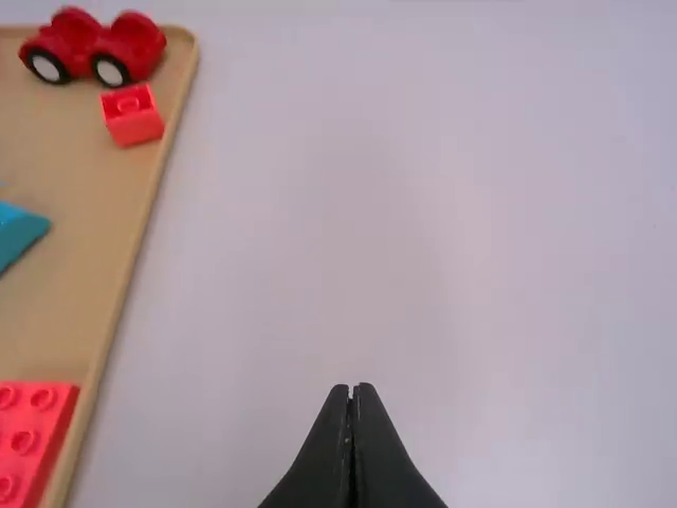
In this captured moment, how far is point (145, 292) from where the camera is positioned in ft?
0.704

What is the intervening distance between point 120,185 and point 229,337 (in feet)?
0.418

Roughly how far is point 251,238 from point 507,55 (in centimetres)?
26.7

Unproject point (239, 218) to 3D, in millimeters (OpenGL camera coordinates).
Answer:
(-63, 23, -242)

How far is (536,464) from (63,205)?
28.4 centimetres

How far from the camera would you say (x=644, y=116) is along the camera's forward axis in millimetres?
298

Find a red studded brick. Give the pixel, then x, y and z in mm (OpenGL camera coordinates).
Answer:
(31, 442), at (-126, -73, -162)

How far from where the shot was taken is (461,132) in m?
0.286

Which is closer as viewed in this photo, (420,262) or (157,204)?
(420,262)

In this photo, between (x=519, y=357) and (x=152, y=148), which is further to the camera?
(x=152, y=148)

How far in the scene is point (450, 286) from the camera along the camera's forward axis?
0.718 feet

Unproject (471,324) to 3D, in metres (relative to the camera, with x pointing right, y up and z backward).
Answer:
(0.062, -0.033, -0.207)

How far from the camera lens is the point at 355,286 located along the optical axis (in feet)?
0.716

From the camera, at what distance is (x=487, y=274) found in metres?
0.223

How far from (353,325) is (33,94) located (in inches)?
11.71

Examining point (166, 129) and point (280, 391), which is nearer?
point (280, 391)

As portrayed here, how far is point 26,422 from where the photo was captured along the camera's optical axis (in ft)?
0.549

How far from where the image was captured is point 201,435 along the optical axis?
177 mm
